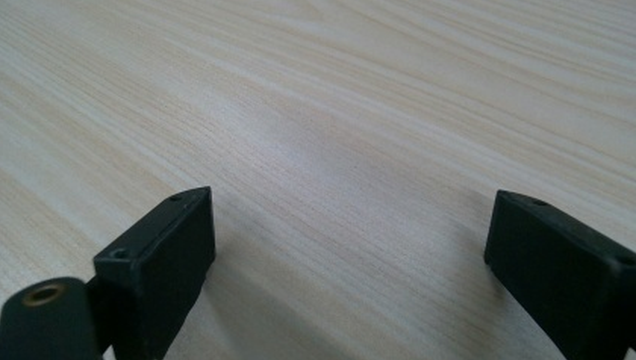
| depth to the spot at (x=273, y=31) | 15.2 cm |
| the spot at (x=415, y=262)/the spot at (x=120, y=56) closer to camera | The spot at (x=415, y=262) |
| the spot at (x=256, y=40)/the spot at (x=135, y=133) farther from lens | The spot at (x=256, y=40) |
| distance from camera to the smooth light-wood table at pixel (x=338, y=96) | 13.4 cm |
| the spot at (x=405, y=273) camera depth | 10.2 cm |
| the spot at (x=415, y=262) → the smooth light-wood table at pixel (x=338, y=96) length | 7.1 cm |
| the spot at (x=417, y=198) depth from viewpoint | 11.3 cm |
